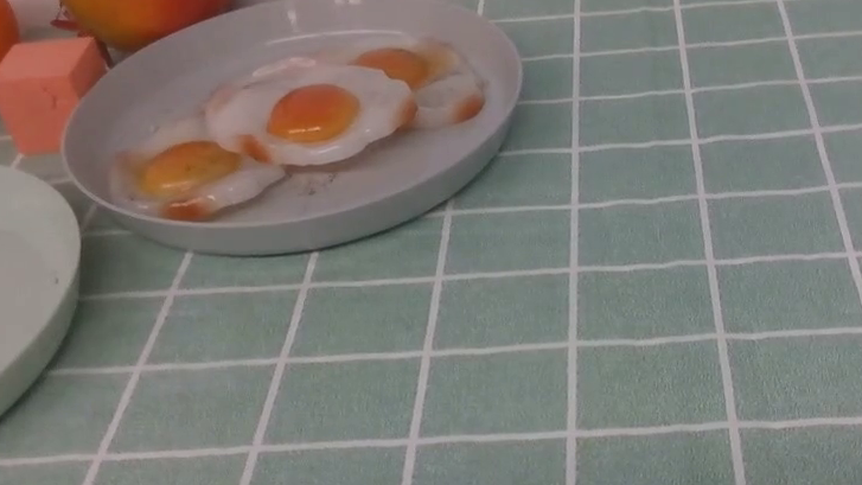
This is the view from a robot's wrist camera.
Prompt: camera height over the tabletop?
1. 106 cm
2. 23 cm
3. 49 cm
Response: 2.

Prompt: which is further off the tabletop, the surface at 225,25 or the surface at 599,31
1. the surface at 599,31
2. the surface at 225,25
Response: 2.

